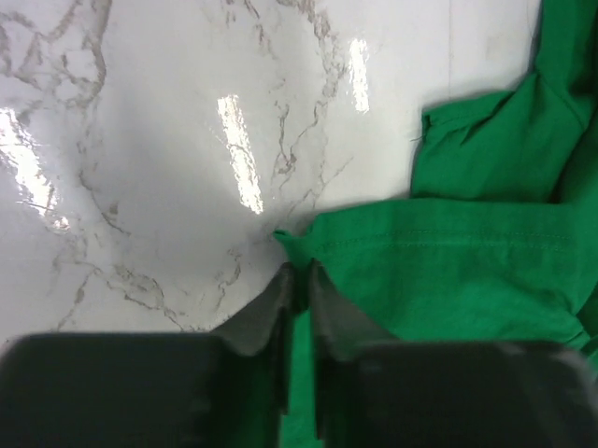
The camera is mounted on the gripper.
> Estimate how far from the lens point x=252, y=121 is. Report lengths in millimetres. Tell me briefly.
The z-distance from the camera to point x=252, y=121 is 126 millimetres.
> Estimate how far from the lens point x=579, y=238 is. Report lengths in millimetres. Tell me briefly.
The z-distance from the camera to point x=579, y=238 is 176 millimetres.
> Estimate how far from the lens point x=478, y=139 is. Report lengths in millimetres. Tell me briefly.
The z-distance from the camera to point x=478, y=139 is 168 millimetres.
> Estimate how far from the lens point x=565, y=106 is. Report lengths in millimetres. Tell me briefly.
The z-distance from the camera to point x=565, y=106 is 174 millimetres.
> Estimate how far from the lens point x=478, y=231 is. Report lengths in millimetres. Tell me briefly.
The z-distance from the camera to point x=478, y=231 is 167 millimetres.
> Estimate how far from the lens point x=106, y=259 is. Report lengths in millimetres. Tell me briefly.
The z-distance from the camera to point x=106, y=259 is 119 millimetres.
